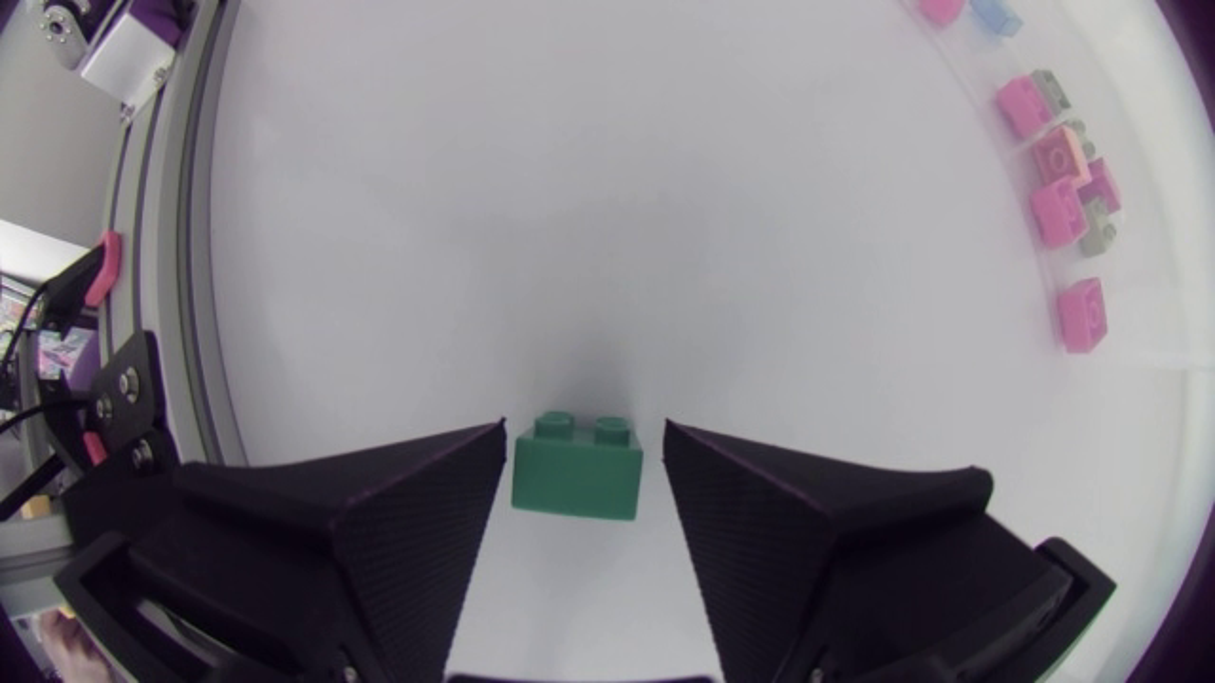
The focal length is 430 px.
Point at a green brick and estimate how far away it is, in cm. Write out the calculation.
Location: (576, 461)
Edge pixels: (514, 458), (641, 471)
Size in pixels = √((641 - 514)² + (471 - 458)²) = 128 px
True size ≈ 3.4 cm
Depth = focal length × true size / size in pixels = 430 × 3.4 / 128 = 11.4 cm
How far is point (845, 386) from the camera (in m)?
0.130
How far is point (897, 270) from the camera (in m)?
0.133
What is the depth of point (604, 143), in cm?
14.3
